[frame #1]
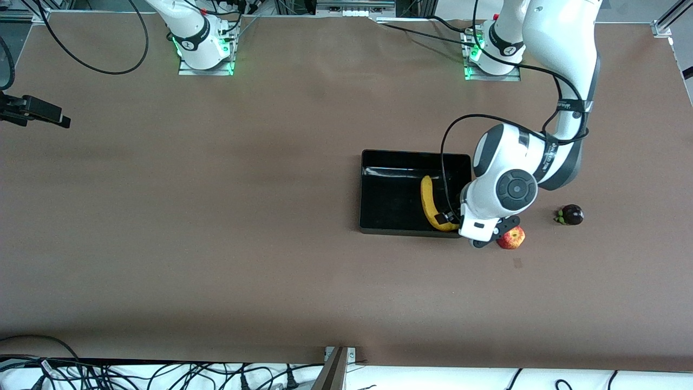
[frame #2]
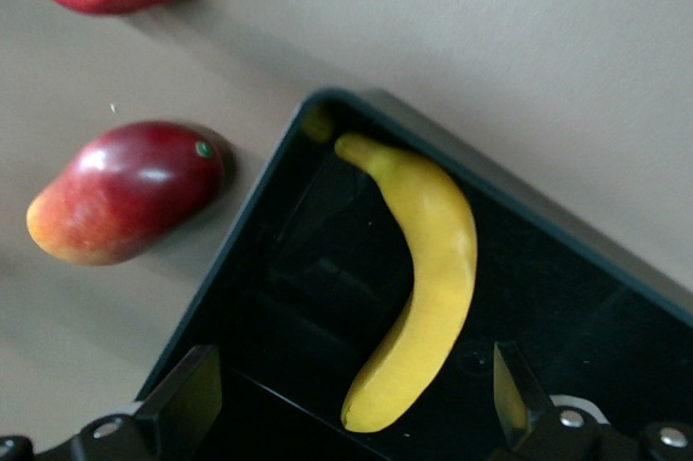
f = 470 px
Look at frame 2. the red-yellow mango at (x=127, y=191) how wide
My estimate is 5.9 centimetres.
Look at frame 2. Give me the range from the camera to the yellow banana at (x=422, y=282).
The camera is 23.2 centimetres from the yellow banana at (x=422, y=282).
